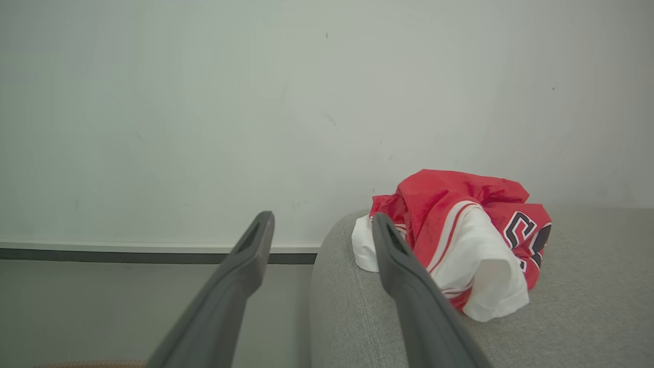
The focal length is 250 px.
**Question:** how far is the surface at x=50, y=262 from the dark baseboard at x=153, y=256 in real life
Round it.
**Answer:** 0.29 meters.

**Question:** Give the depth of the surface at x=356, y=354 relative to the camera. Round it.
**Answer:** 0.23 meters.

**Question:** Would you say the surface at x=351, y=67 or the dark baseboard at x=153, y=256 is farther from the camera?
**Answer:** The dark baseboard at x=153, y=256.

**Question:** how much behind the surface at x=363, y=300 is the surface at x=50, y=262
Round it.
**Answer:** 0.40 meters.

